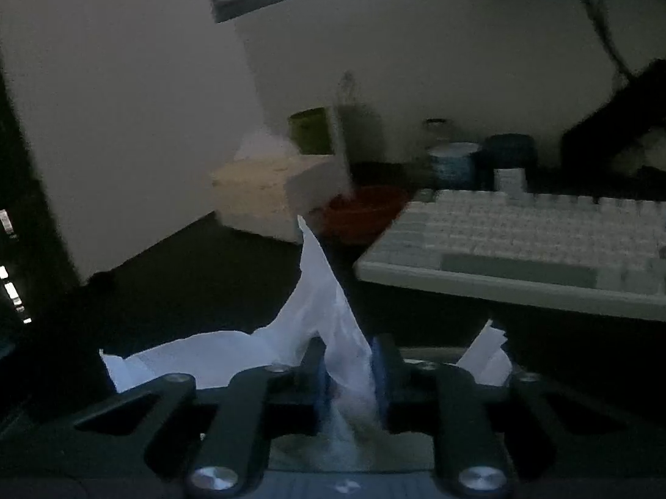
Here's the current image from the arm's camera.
> What sign is the keyboard seen at (x=611, y=256)'s horizontal offset from centre if leftward counts as positive, negative or positive?
negative
> To centre the keyboard seen at (x=611, y=256) in the frame, would a left or right pan of the camera help?
right
